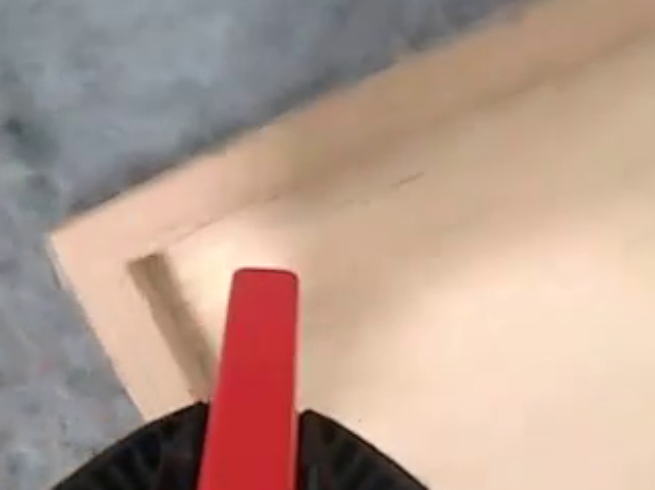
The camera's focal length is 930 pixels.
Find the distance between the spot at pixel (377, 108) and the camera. About 148 millimeters.
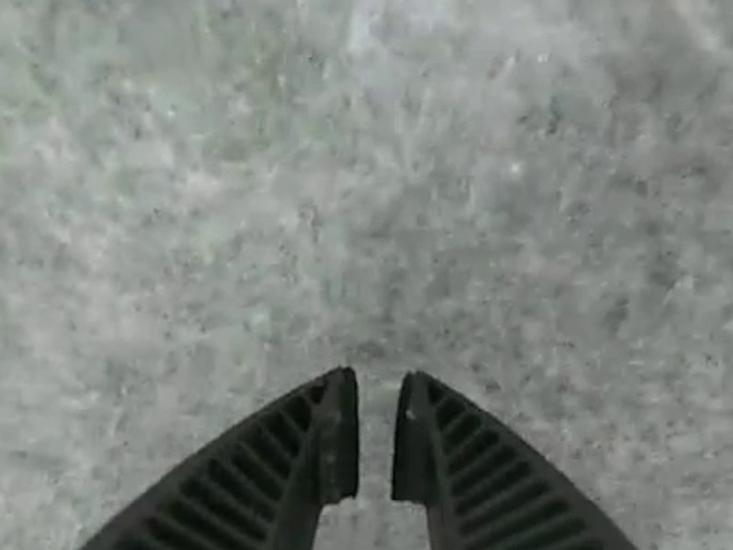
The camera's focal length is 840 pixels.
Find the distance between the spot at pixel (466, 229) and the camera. About 147 millimeters.
